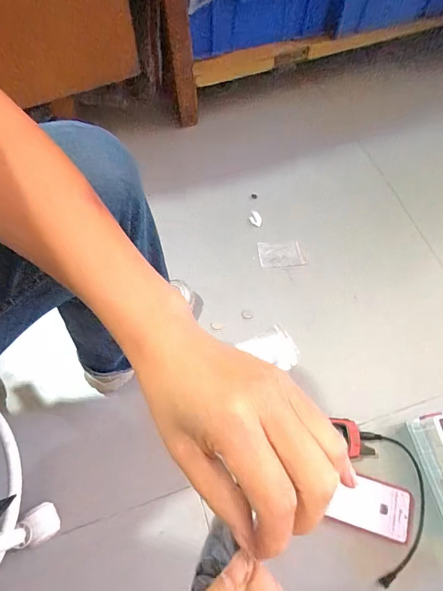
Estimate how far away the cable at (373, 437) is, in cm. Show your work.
Endpoints: (369, 431), (388, 588)
True span ≈ 24.6 cm
Apparent span = √((388 − 369)² + (588 − 431)²) = 158 px
Focal length ≈ 360 px
Distance from the camera = focal length × true span ÷ apparent span = 360 × 24.6 ÷ 158 = 56.1 cm
